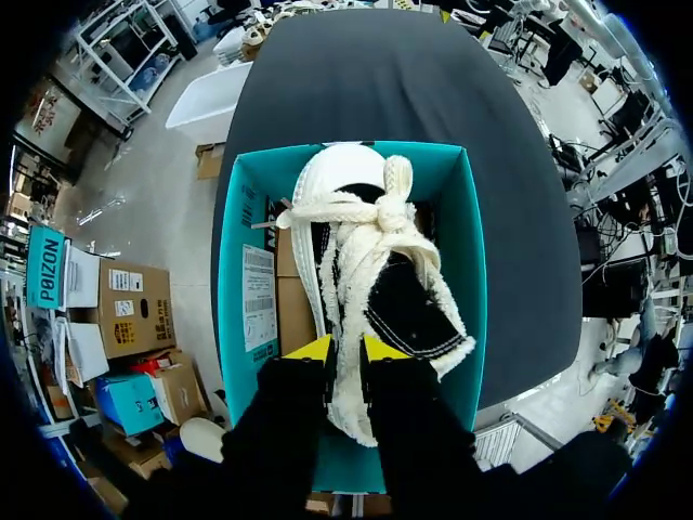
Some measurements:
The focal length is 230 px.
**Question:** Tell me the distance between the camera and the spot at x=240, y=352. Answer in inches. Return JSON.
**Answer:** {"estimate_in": 7.5}

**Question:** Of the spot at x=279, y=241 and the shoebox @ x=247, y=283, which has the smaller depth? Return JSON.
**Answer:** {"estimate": "shoebox @ x=247, y=283"}

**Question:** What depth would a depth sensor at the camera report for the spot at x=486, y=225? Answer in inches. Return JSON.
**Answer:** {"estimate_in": 12.4}

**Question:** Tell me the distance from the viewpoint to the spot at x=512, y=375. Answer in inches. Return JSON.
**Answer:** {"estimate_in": 10.7}

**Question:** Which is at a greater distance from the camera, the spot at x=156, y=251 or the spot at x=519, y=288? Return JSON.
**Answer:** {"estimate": "spot at x=156, y=251"}

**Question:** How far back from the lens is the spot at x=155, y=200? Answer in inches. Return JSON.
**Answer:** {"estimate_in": 47.9}

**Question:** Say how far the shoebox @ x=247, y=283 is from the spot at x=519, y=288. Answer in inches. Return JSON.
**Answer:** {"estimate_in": 15.3}

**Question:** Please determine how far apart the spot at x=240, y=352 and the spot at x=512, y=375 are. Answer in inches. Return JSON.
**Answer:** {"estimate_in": 15.9}

